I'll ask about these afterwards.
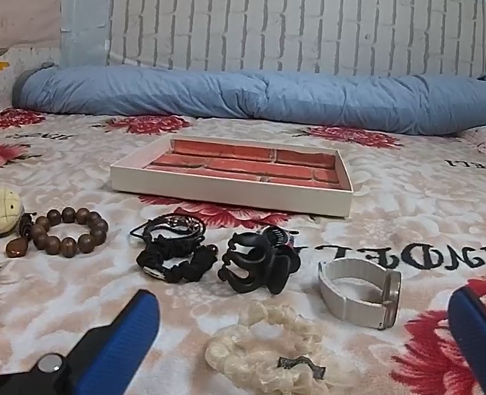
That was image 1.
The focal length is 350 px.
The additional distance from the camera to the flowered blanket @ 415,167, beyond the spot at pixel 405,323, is 42.0cm.
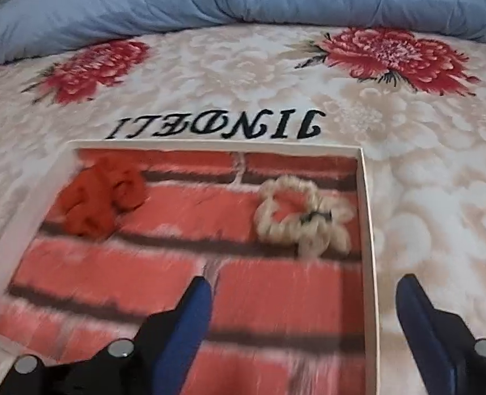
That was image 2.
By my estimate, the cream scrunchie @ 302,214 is 27.7cm from the camera.
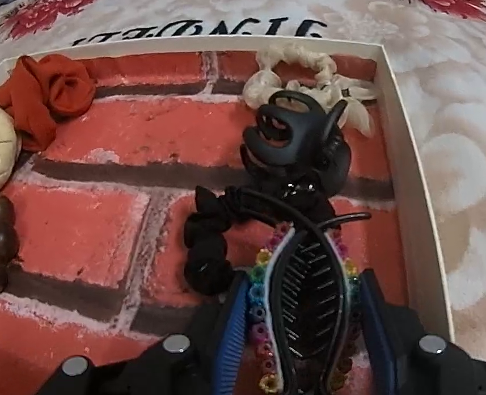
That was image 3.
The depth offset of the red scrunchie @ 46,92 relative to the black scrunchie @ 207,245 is 5.7cm.
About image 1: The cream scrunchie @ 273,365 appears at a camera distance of 17.0cm.
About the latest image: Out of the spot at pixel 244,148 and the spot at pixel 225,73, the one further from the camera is the spot at pixel 225,73.
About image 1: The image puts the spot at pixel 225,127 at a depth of 94.7cm.
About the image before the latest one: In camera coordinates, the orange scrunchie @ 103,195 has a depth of 29.9cm.
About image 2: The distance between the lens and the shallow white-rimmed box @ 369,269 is 23.0cm.
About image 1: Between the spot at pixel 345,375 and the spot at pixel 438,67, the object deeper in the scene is the spot at pixel 438,67.
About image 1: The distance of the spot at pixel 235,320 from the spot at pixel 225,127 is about 77.2cm.
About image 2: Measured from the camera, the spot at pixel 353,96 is 42.0cm away.
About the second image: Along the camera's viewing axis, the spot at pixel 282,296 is 25.4cm out.
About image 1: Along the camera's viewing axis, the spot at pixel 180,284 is 27.7cm out.
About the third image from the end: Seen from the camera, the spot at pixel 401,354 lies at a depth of 19.3cm.
